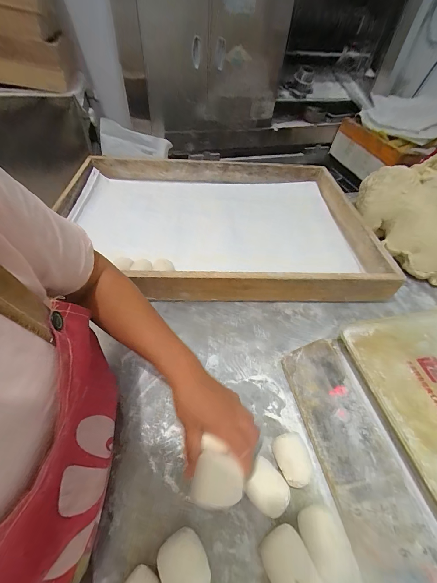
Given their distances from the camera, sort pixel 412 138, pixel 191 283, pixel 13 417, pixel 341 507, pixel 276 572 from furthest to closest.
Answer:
pixel 412 138 → pixel 191 283 → pixel 341 507 → pixel 276 572 → pixel 13 417

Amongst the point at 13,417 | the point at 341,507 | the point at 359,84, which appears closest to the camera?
the point at 13,417

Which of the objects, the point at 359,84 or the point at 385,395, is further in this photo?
the point at 359,84

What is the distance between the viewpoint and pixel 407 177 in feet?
2.199

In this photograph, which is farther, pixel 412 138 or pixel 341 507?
pixel 412 138

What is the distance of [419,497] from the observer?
0.291 m

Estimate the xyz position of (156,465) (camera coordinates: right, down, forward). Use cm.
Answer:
(-8.8, 24.7, 35.8)

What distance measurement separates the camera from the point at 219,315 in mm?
538

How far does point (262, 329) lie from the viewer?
0.523 meters

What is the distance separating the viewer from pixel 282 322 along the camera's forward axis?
537 mm

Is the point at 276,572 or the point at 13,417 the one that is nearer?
the point at 13,417

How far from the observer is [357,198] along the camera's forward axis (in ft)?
2.640

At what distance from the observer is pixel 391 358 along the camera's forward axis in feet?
1.279

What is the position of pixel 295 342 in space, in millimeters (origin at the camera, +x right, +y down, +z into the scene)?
(154, 102, 505)

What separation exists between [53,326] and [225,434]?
234mm

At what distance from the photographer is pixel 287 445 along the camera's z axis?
35.2cm

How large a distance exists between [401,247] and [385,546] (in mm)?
622

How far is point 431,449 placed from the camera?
31.0 cm

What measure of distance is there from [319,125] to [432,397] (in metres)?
1.834

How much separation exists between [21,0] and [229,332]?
54.67 inches

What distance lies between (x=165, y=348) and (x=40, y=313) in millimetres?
148

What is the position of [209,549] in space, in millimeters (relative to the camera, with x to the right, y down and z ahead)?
(-10, 314, 308)

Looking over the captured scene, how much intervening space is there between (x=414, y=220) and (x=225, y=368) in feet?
2.111
